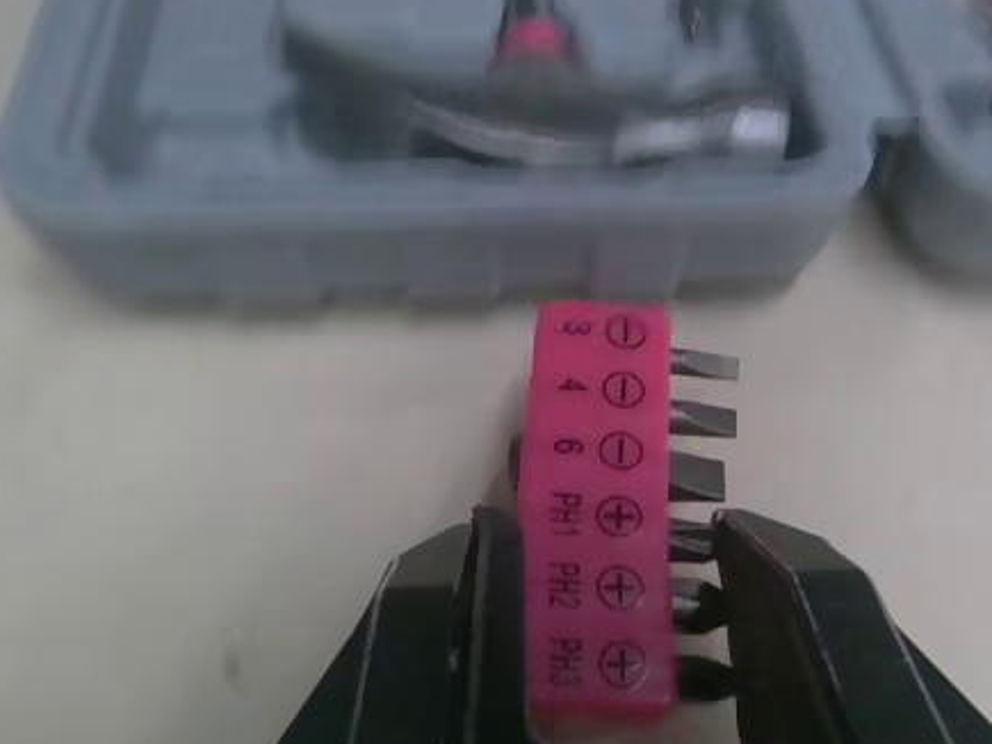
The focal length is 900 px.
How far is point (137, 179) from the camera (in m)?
0.127
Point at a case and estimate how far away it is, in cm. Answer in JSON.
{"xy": [397, 249], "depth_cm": 11.7}
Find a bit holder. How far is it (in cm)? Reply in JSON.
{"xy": [600, 496], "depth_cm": 9.7}
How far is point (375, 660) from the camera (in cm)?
6.8
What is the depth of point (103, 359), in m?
0.122
